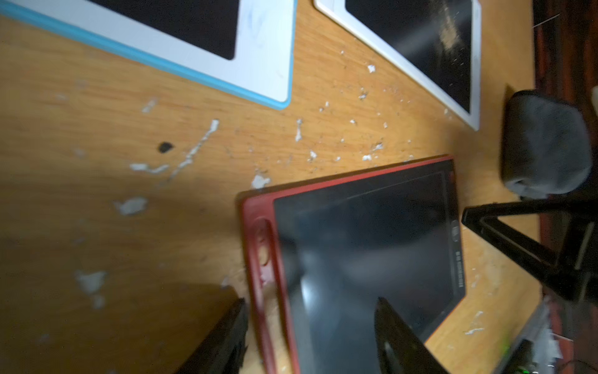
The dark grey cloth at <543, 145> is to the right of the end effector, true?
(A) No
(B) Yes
(B) Yes
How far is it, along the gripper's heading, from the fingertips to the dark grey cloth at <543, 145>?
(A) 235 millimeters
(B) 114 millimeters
(A) 235 millimeters
